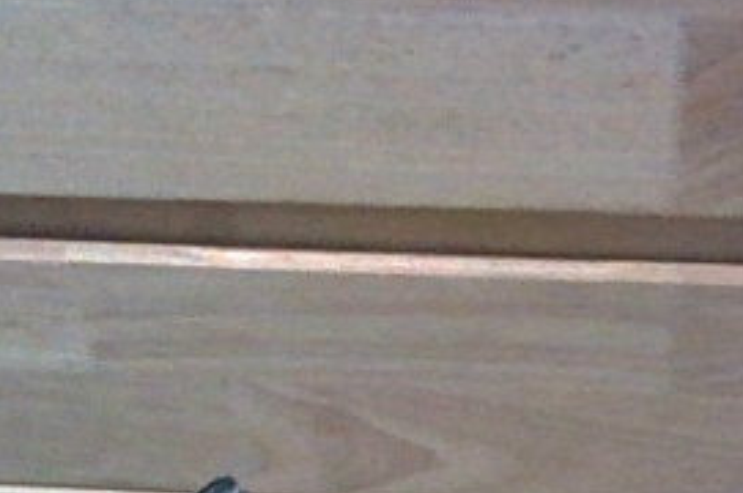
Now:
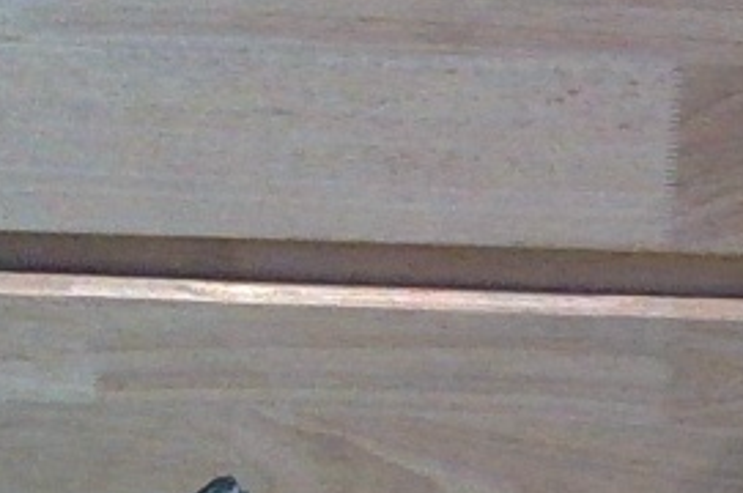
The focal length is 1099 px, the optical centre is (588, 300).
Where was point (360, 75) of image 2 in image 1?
[358, 30]
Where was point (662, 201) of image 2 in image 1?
[666, 162]
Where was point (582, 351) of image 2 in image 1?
[585, 318]
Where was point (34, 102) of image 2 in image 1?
[26, 60]
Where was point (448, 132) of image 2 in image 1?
[448, 90]
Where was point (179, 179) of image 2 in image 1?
[174, 139]
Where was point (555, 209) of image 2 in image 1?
[557, 170]
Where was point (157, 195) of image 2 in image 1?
[152, 157]
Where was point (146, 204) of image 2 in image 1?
[141, 165]
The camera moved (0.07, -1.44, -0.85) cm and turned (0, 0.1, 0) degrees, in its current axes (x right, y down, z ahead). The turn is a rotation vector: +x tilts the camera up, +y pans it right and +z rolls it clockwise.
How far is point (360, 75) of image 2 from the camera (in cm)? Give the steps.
Same point in image 1: (358, 30)
Lens distortion: small
Without the rotation = (358, 30) rotated by (0, -0.1, 0) degrees = (356, 30)
Parallax in y = 30 − 75 = -45 px
Pixels from centre = 30 − 300 = -270 px
Depth = (focal length × move down − pixels from centre × move ahead) ÷ parallax = (1099 × (-1.44) − (-270) × (-0.85)) ÷ (-45) = (-1582.56 − 229.5) ÷ (-45) = -1812.06 ÷ (-45) = 40.3 cm
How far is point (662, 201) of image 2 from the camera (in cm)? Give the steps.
Same point in image 1: (666, 162)
Lens distortion: small
Without the rotation = (666, 162) rotated by (0, -0.1, 0) degrees = (664, 162)
Parallax in y = 162 − 201 = -39 px
Pixels from centre = 162 − 300 = -138 px
Depth = (focal length × move down − pixels from centre × move ahead) ÷ parallax = (1099 × (-1.44) − (-138) × (-0.85)) ÷ (-39) = (-1582.56 − 117.3) ÷ (-39) = -1699.86 ÷ (-39) = 43.6 cm
